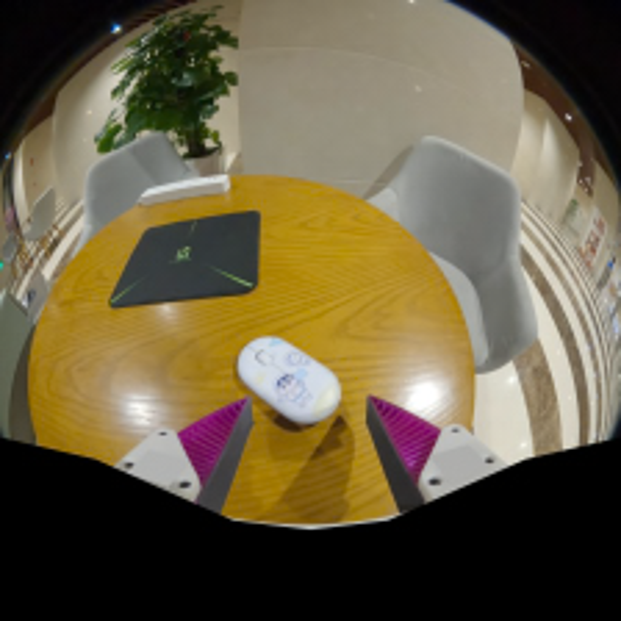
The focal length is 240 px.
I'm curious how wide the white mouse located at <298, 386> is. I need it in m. 0.054 m
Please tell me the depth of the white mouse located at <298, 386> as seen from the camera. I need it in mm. 206 mm
